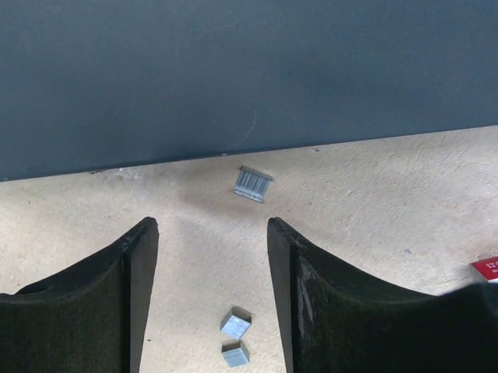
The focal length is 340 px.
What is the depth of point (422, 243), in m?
0.167
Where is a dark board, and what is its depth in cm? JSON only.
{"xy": [40, 84], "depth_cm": 11.2}
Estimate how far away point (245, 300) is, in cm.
19.1
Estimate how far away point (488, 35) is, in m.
0.094
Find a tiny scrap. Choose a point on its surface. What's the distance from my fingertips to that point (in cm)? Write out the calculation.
Where the fingertips would meet: at (212, 224), depth ≈ 15.0 cm
Tiny scrap: at (252, 182), depth ≈ 16.3 cm
Ahead = object depth - fingertip depth = 16.3 - 15.0 = 1.3 cm
Right of the fingertips ≈ 1.9 cm
Down from the fingertips ≈ -1.8 cm
Total distance = sqrt(ahead^2 + right^2 + down^2) = sqrt(1.3^2 + 1.9^2 + (-1.8)^2) = 2.9 cm
